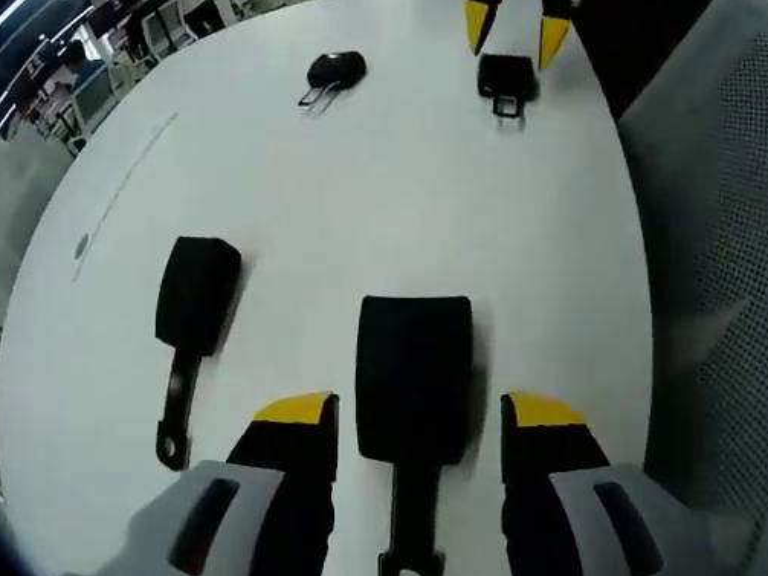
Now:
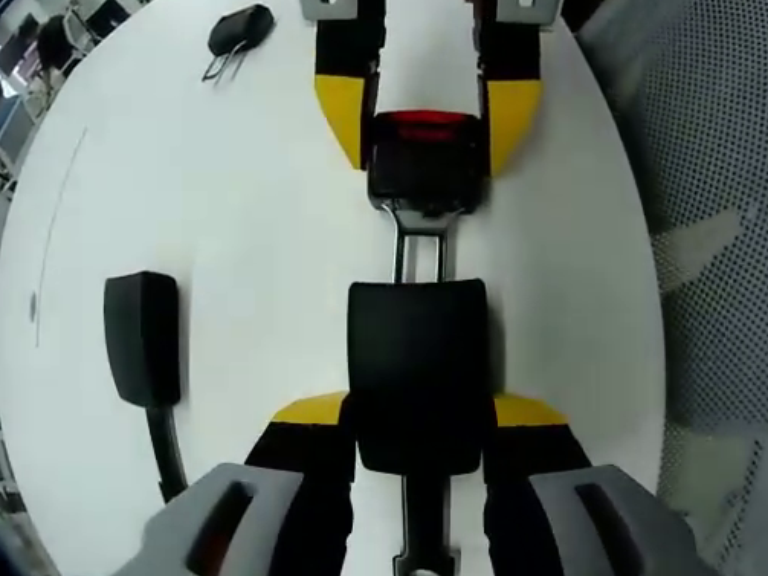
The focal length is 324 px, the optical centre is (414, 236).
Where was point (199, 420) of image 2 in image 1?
[221, 382]
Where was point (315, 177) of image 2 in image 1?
[382, 203]
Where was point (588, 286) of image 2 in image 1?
[590, 325]
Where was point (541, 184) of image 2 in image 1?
[563, 237]
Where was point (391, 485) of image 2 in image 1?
[382, 467]
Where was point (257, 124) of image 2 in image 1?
[340, 152]
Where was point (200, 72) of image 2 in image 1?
[296, 97]
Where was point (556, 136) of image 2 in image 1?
[583, 201]
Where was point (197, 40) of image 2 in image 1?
[295, 69]
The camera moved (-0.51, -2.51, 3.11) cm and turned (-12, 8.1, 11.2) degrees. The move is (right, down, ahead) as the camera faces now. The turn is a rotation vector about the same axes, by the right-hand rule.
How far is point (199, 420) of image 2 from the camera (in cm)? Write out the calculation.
Same point in image 1: (221, 382)
Lens distortion: too large to triangulate
Estimated depth: about 12.4 cm
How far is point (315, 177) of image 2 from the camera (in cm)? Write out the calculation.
Same point in image 1: (382, 203)
Lens distortion: small
Without the rotation = (382, 203) rotated by (12, -8.1, -11.2) degrees = (319, 143)
Parallax in y = 143 - 177 = -34 px
Pixels from centre = 143 - 236 = -93 px
Depth = (focal length * move down - pixels from centre * move ahead) / parallax = (324 * (-2.51) - (-93) * 3.11) / (-34) = (-813.24 - (-289.23)) / (-34) = -524.01 / (-34) = 15.4 cm
